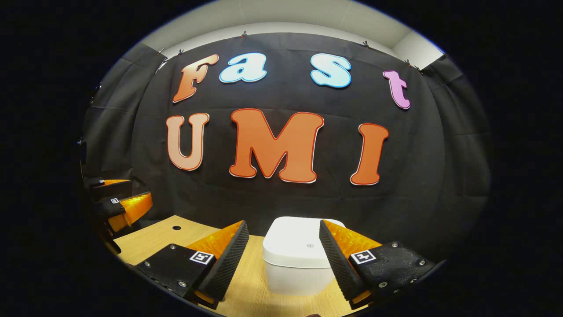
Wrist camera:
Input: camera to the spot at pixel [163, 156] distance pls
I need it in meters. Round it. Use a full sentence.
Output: Looking through the camera, the spot at pixel [163, 156] is about 0.55 m away.
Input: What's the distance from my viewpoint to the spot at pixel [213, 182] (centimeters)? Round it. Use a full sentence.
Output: In camera coordinates, the spot at pixel [213, 182] has a depth of 55 cm.
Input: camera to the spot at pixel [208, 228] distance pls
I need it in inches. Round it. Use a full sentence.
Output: The spot at pixel [208, 228] is at a depth of 25 in.
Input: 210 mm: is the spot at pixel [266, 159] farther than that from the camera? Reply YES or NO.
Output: YES.
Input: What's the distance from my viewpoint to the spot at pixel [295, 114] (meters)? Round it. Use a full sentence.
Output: From the viewpoint of this photo, the spot at pixel [295, 114] is 0.44 m away.
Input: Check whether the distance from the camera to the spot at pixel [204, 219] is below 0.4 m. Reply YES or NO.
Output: NO.
